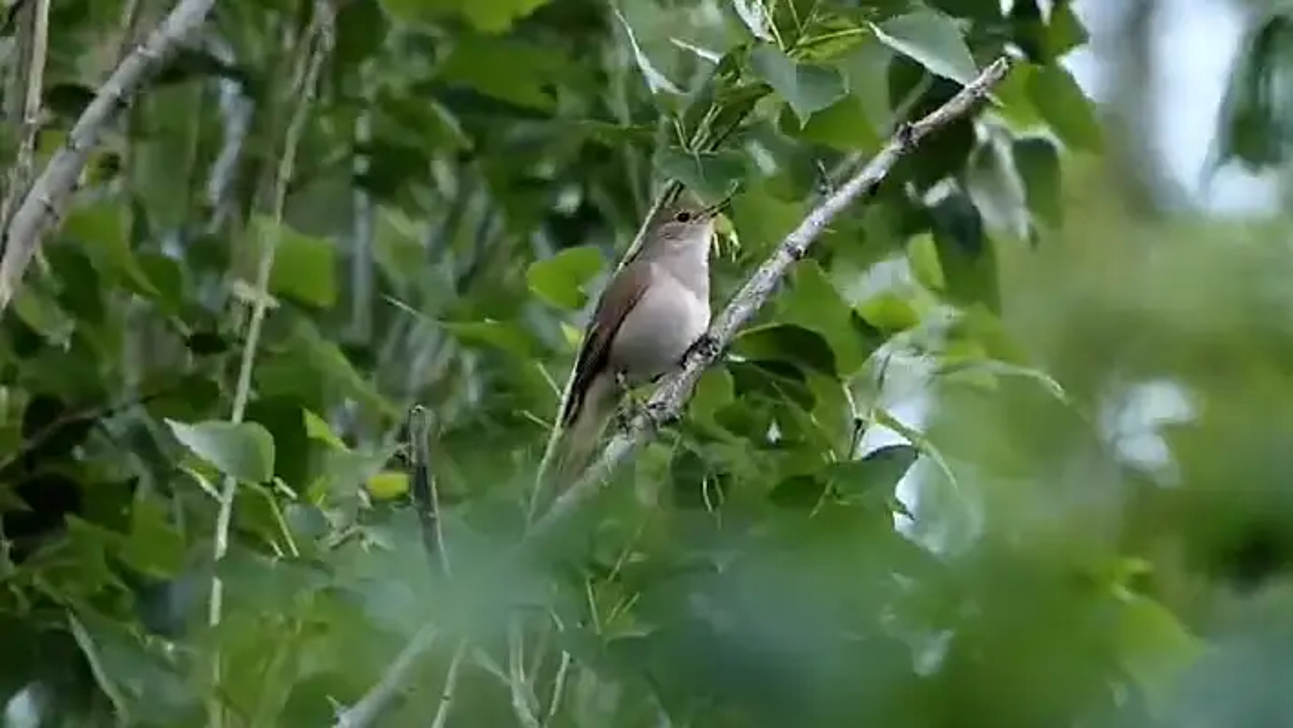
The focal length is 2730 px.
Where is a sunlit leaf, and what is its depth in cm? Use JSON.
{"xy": [229, 447], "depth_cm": 113.4}
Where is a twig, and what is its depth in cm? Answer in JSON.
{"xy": [762, 291], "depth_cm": 116.9}
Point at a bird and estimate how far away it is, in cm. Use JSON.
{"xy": [638, 327], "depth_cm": 156.0}
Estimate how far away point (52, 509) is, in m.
1.415
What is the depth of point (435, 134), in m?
1.462
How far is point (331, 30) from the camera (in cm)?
145.6
